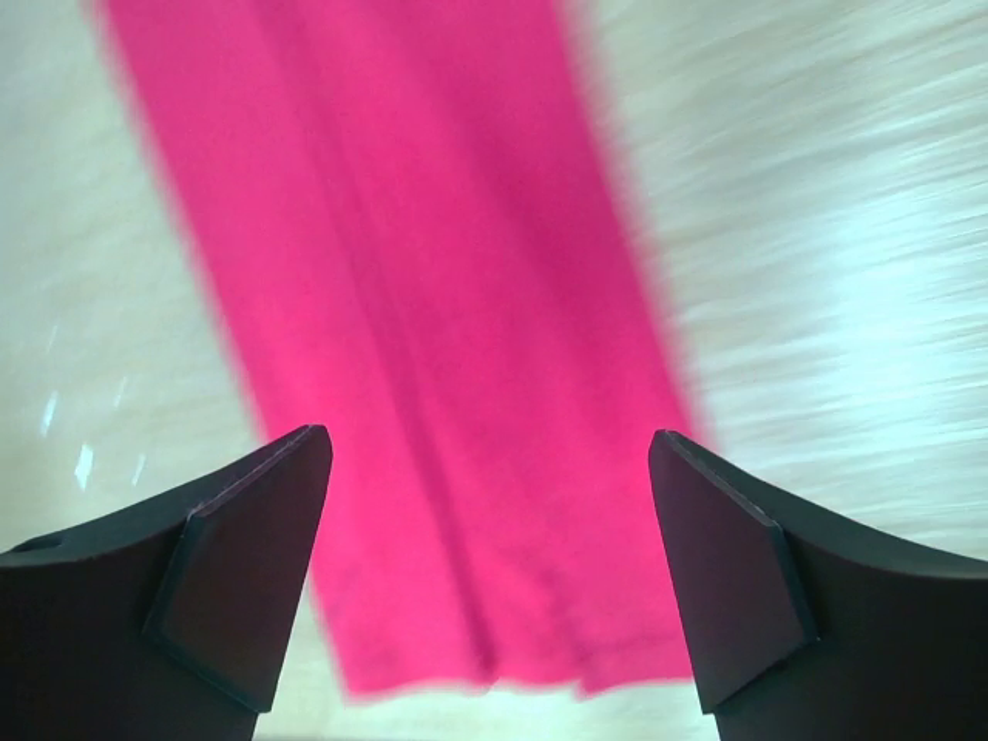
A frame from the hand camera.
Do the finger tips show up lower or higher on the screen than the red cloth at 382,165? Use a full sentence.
The finger tips are lower in the image.
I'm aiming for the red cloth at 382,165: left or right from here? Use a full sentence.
The red cloth at 382,165 is positioned to the gripper's left.
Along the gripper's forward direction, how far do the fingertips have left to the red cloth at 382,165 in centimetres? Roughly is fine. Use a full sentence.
Only counting the approach direction, the red cloth at 382,165 is forward of the fingertip plane by 18 cm.
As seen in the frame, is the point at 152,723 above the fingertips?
No.
